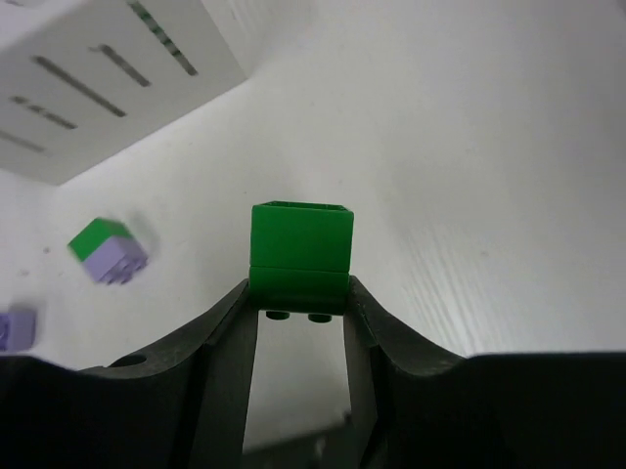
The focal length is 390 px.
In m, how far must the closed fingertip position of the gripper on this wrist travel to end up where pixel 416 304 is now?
0.151

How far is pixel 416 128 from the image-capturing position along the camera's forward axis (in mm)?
292

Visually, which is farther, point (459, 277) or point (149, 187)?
point (149, 187)

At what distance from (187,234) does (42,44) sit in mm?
150

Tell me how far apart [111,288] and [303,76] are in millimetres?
232

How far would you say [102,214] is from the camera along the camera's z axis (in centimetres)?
32.1

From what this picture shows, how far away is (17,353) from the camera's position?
0.302m

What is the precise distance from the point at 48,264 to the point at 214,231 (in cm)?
15.0

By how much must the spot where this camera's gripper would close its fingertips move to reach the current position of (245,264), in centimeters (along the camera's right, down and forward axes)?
(-4.8, 0.1, 14.8)

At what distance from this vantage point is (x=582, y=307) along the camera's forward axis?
10.24 inches

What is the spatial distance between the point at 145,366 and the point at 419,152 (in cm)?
26.0

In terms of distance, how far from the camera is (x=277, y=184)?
302 mm

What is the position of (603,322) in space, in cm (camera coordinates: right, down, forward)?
(19.4, 5.8, 25.7)

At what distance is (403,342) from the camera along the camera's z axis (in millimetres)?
84

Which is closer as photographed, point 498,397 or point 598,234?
point 498,397

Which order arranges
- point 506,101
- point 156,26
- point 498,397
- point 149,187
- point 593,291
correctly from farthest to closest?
1. point 149,187
2. point 506,101
3. point 593,291
4. point 156,26
5. point 498,397

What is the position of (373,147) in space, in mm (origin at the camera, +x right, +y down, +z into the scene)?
(44, -69, 295)

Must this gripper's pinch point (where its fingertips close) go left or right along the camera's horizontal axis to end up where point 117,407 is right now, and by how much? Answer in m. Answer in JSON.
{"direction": "left", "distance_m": 0.019}

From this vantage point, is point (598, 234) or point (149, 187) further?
point (149, 187)

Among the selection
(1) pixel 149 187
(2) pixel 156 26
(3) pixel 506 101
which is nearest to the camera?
(2) pixel 156 26

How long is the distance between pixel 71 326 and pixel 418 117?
0.322 metres

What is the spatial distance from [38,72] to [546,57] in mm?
341

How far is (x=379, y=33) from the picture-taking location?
1.002 ft

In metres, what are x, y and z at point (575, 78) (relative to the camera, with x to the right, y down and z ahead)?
(0.191, -0.116, 0.279)

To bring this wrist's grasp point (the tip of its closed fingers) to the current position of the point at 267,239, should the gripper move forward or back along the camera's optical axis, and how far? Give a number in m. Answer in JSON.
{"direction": "back", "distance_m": 0.029}

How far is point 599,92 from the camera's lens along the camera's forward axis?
27.6cm

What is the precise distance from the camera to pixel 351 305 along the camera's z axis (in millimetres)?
115
